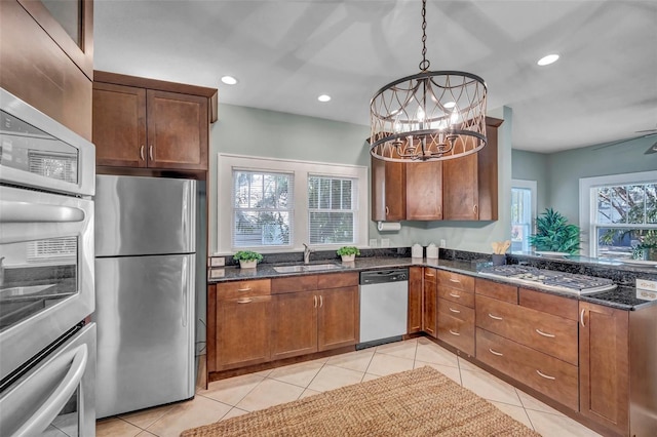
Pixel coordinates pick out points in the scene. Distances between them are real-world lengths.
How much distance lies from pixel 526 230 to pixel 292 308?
4.73 m

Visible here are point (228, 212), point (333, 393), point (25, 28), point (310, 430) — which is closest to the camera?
point (25, 28)

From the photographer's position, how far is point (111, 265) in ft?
6.77

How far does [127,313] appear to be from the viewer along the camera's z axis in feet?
6.92

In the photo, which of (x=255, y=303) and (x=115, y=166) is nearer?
(x=115, y=166)

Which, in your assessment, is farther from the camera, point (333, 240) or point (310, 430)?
point (333, 240)

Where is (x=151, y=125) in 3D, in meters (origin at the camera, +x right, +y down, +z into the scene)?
(-1.39, -0.73, 2.38)

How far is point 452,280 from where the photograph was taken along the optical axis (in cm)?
314

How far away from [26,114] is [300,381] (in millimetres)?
2627

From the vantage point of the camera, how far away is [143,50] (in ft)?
7.41

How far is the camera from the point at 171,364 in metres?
2.24

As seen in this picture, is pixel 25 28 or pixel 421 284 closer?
pixel 25 28

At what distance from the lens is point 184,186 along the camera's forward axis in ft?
7.38

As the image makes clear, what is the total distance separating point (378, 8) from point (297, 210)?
2229 mm

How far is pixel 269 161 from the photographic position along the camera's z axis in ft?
11.4

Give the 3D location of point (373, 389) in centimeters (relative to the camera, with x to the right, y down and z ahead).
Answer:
(36, 140, 248)

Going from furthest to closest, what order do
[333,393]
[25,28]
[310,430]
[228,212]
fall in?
[228,212]
[333,393]
[310,430]
[25,28]

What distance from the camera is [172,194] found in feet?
7.27

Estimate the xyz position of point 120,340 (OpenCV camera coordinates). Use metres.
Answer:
(-1.44, 0.84, 2.10)

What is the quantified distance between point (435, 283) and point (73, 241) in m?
3.22

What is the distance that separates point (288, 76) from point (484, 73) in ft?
5.53

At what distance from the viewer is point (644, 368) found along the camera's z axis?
6.20 feet

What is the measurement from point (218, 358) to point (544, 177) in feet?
20.1
